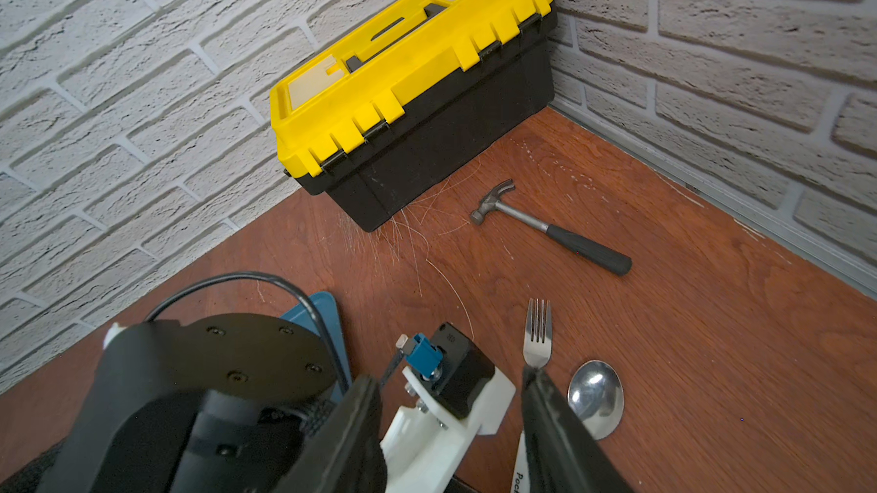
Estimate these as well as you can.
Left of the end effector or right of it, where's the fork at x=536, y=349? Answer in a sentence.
Compared with the jaws, the fork at x=536, y=349 is off to the right.

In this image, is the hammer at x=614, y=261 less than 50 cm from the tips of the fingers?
yes

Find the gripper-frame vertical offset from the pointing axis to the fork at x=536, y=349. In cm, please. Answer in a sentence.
For the arm to point straight at the fork at x=536, y=349, its up/down shift in the gripper frame is 14.1 cm down.

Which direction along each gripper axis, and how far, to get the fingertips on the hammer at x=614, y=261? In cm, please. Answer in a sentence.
Measured from the fingertips in the gripper frame, the hammer at x=614, y=261 lies 14.0 cm to the right, 8.5 cm down and 17.9 cm forward.

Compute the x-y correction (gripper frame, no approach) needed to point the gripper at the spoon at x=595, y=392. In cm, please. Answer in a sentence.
The in-plane displacement from the gripper axis to the spoon at x=595, y=392 amounts to 10.5 cm to the right and 14.2 cm down.

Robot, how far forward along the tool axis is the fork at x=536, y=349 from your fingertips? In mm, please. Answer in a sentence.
Ignoring sideways offset, the fork at x=536, y=349 is ahead of the fingertips along the tool axis by 138 mm.

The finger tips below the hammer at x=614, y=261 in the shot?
Yes.

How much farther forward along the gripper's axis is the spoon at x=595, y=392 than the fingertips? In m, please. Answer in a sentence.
Along the tool axis, the spoon at x=595, y=392 sits beyond the tool tip by 0.102 m.

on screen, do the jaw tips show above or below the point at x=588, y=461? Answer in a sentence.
In the picture, the jaw tips are above the point at x=588, y=461.

